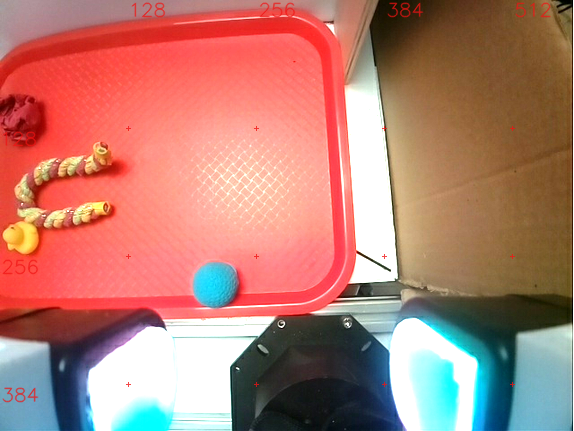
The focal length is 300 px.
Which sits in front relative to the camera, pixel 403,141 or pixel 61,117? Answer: The closer one is pixel 403,141.
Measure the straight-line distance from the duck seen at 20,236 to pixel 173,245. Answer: It comes to 15.6 cm.
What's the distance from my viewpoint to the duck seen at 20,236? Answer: Maybe 27.7 cm.
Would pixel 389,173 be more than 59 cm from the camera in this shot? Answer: no
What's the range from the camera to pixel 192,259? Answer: It's about 28.9 cm away.
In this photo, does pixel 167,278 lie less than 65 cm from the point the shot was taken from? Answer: yes
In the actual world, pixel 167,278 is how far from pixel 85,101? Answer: They're about 21.2 cm apart.
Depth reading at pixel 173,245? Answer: 29.1 cm, roughly.
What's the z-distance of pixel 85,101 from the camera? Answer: Roughly 30.8 cm.
